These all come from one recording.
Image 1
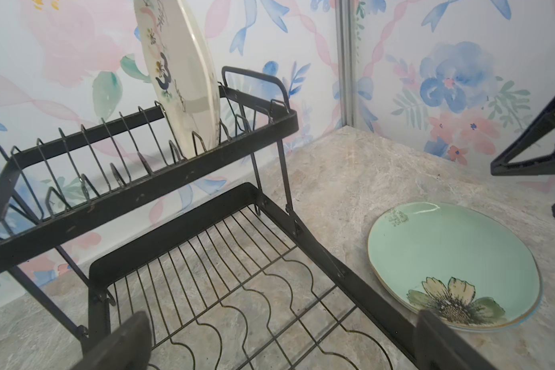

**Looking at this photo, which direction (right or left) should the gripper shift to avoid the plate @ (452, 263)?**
Left

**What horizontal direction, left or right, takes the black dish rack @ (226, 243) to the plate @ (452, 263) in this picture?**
Right

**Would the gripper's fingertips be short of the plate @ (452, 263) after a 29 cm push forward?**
No

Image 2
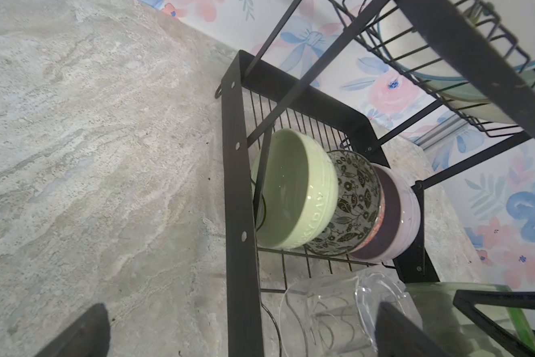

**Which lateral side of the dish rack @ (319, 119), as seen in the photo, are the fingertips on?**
Left

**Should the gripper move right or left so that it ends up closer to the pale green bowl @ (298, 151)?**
Right

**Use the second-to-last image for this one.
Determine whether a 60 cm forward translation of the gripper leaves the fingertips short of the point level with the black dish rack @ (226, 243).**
No

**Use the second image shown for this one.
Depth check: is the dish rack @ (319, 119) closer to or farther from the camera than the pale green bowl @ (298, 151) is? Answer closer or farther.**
Farther

